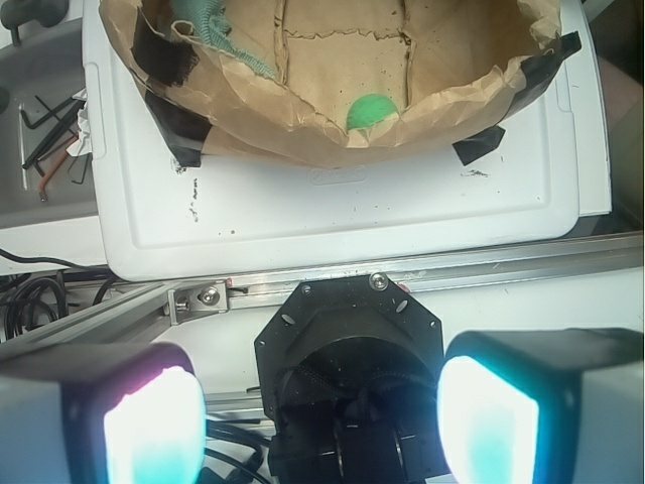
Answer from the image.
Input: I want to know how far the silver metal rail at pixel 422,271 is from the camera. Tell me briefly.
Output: Somewhere near 0.278 m.
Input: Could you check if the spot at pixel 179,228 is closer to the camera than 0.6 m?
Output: Yes.
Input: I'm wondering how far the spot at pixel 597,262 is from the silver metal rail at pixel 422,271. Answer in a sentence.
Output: It comes to 0.164 m.
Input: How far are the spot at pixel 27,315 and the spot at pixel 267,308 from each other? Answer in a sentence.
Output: It comes to 0.218 m.
